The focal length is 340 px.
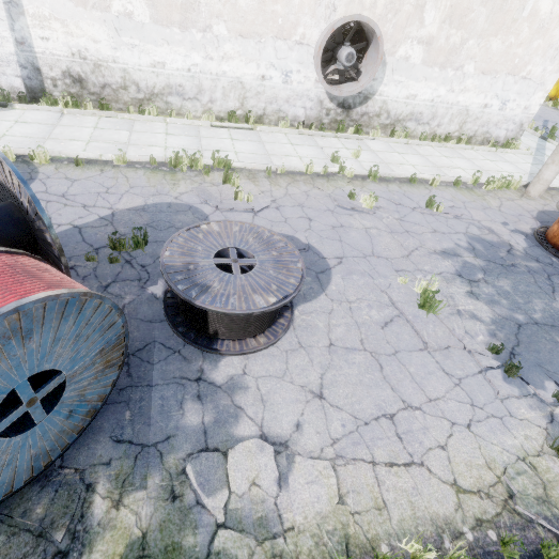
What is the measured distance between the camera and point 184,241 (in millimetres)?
5042

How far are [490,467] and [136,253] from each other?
6.02m

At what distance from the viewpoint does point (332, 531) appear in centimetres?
339

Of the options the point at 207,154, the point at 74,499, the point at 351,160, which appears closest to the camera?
the point at 74,499

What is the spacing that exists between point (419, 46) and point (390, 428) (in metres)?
12.7

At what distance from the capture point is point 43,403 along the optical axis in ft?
10.1

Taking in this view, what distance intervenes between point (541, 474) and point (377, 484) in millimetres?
2136

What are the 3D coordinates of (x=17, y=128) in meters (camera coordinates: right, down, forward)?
(-7.03, -4.03, 8.78)

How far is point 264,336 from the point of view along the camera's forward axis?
507 centimetres

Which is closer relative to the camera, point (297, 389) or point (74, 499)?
point (74, 499)

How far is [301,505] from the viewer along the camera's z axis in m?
3.54

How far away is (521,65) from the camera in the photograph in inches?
518

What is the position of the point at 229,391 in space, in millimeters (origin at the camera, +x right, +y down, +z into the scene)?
(-654, 1434, 4344)

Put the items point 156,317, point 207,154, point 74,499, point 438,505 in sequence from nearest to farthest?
1. point 74,499
2. point 438,505
3. point 156,317
4. point 207,154

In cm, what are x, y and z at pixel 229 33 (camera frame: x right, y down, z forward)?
(-156, -748, 1033)

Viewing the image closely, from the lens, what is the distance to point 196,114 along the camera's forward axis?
458 inches

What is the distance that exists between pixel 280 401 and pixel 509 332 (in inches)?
175

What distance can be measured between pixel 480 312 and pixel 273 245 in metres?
4.11

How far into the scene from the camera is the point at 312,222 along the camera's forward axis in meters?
7.83

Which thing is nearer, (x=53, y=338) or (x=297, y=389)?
(x=53, y=338)

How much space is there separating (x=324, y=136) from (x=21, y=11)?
9535mm

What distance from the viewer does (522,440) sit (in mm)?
4642

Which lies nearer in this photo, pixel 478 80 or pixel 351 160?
pixel 351 160
